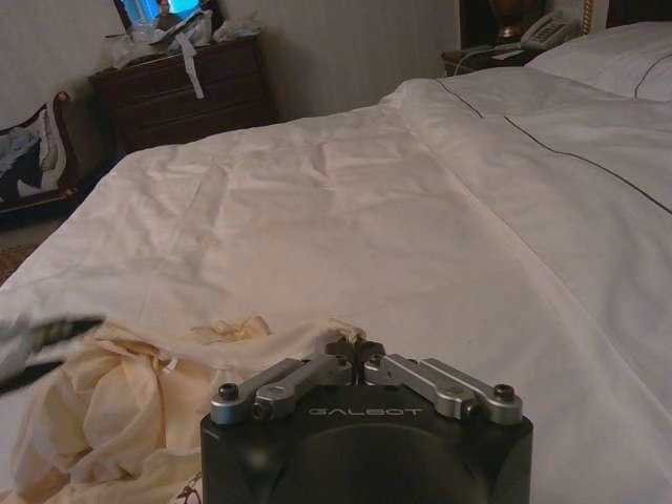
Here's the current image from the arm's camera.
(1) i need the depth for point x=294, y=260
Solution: 29.1 inches.
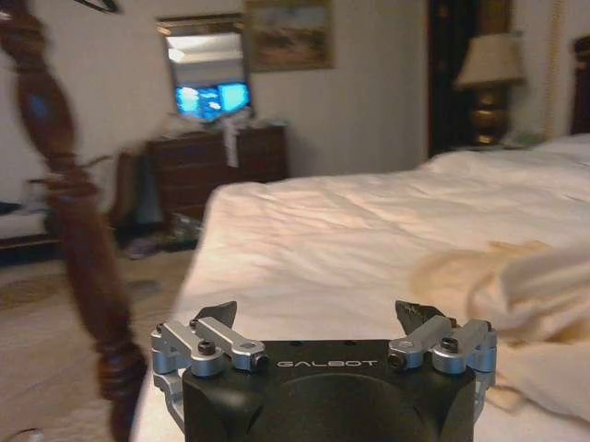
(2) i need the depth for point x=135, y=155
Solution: 115.3 inches.
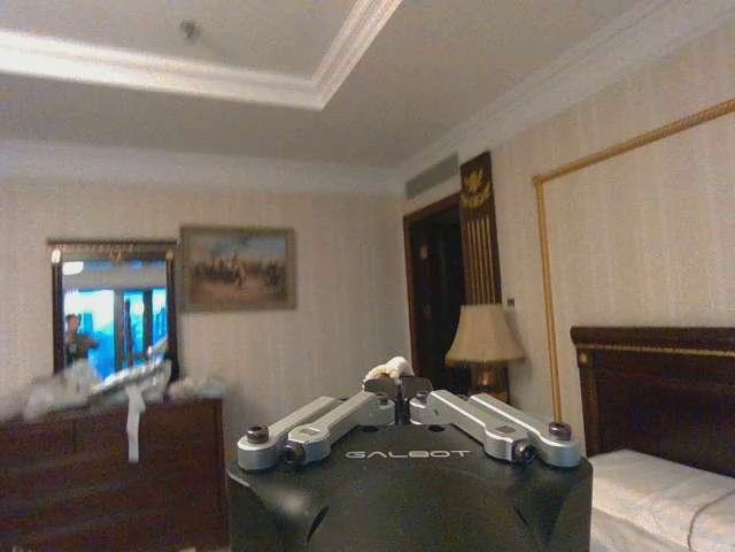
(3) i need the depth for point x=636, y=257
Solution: 76.2 inches.
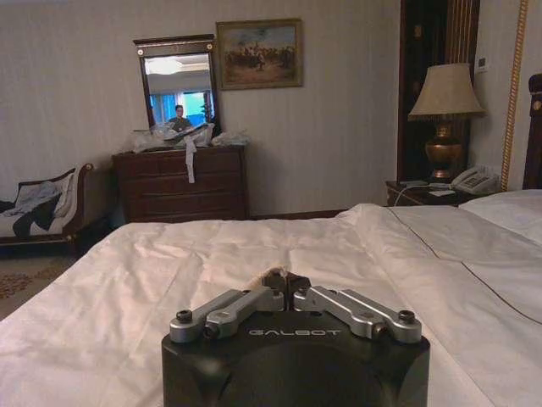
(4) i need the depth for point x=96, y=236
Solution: 129.6 inches.
